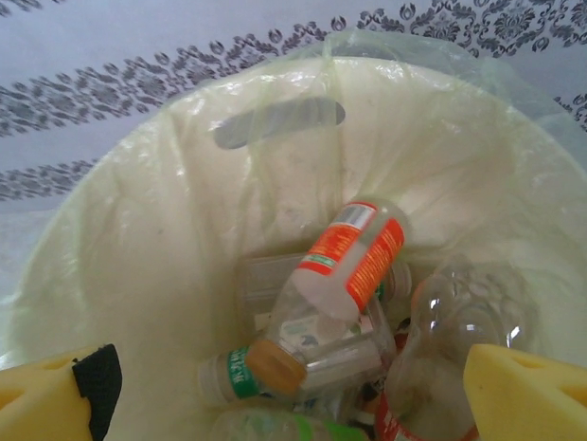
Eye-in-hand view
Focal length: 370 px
- the surface at (71, 109) distance to camera (inches): 17
- closer to viewer the surface at (279, 121) vs the surface at (427, 43): surface at (427, 43)
- the surface at (157, 117) depth (from camera) (inches): 9
- the surface at (160, 415) z distance from camera (inches): 10
- lens-to-surface at (37, 150) distance (inches): 20
